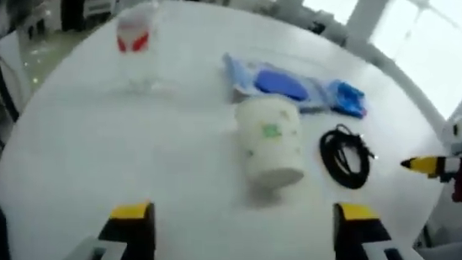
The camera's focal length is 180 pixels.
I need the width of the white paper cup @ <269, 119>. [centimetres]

5.7

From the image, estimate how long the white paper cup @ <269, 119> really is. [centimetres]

9.2

